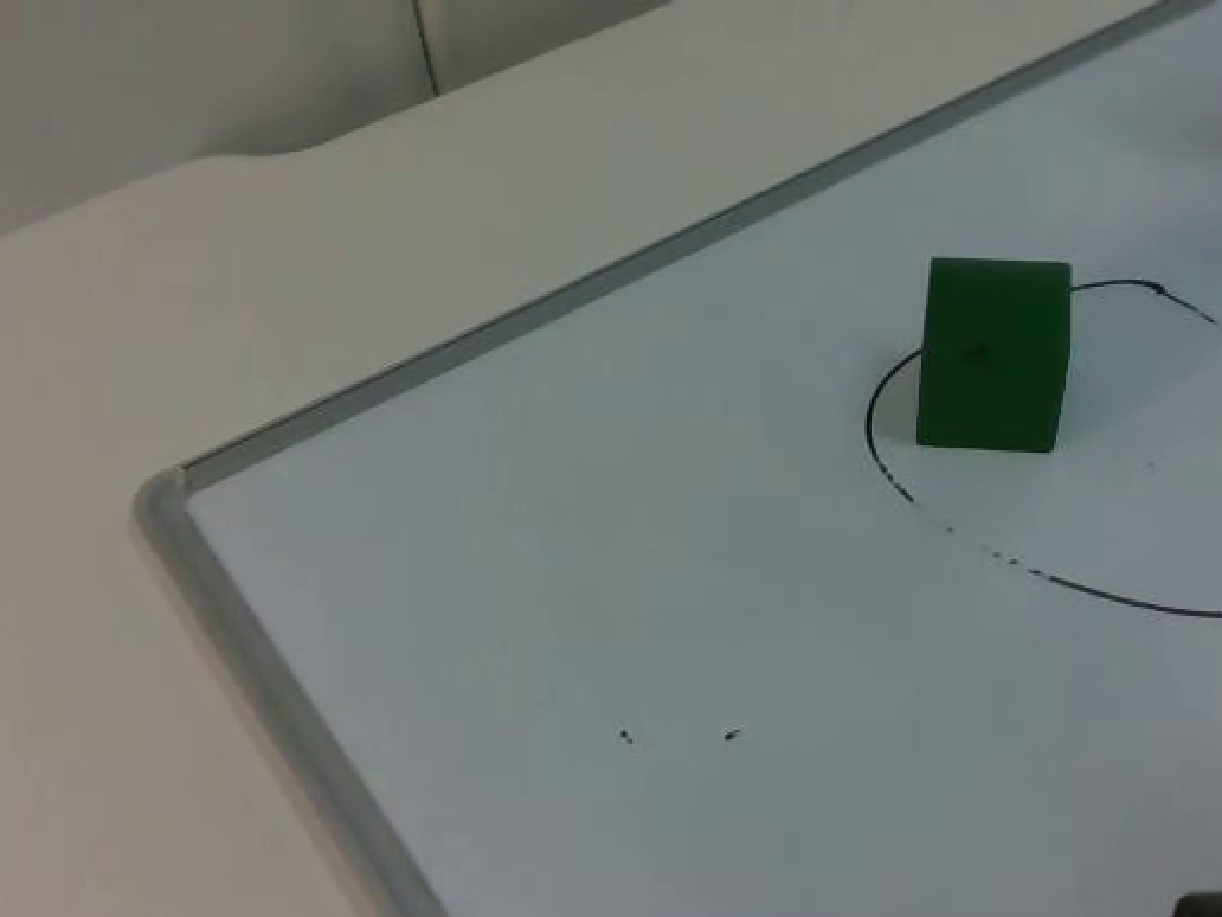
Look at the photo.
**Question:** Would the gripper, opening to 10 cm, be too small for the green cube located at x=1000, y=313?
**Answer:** no

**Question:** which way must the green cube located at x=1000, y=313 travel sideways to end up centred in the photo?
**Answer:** left

